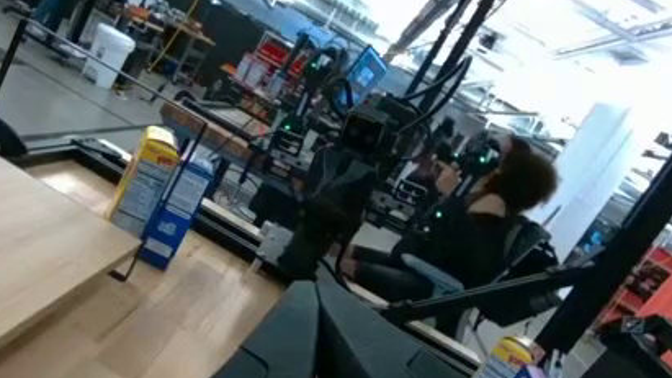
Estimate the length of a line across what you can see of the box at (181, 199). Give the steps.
True size ≈ 12.7 cm
Endpoints: (150, 262), (201, 161)
Apparent size = √((201 − 150)² + (262 − 161)²) = 113 px
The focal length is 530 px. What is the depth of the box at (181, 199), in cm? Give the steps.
Distance from the camera = focal length × true size / apparent size = 530 × 12.7 / 113 = 59.6 cm
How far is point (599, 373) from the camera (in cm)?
330.8
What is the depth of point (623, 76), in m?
4.57
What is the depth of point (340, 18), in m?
4.93
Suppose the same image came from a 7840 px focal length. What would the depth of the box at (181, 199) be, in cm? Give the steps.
Distance from the camera = focal length × true size / apparent size = 7840 × 12.7 / 113 = 881.1 cm
